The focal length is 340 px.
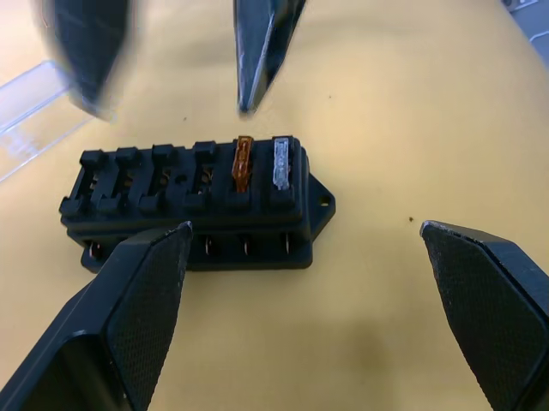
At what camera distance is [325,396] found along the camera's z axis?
104 mm

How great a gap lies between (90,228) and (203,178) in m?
0.05

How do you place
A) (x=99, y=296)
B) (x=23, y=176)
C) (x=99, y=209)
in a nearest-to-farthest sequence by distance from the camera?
(x=99, y=296)
(x=99, y=209)
(x=23, y=176)

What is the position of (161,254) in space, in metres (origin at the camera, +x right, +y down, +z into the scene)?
(-0.025, 0.013, 0.078)

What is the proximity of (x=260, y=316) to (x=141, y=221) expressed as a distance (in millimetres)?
56

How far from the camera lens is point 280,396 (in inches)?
4.18

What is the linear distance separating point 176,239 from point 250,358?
54 millimetres

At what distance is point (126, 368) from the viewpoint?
6.1 centimetres

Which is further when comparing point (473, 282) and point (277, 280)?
point (277, 280)

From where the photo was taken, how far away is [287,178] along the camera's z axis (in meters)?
0.12

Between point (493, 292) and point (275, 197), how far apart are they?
0.216 ft

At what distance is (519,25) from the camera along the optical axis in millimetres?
193

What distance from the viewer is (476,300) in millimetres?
75

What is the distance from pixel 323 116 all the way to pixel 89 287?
0.454 feet

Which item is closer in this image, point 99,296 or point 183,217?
point 99,296

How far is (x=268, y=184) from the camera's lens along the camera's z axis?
0.12 metres

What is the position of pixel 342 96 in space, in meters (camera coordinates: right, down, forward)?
(0.038, -0.055, 0.178)

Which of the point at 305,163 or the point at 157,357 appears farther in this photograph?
the point at 305,163

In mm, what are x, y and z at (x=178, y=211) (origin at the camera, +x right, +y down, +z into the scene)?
(-33, 4, 121)

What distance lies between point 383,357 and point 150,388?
0.07 m

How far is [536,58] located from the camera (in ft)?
0.58

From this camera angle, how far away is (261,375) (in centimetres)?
11.0

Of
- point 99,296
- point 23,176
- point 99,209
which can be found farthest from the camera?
point 23,176
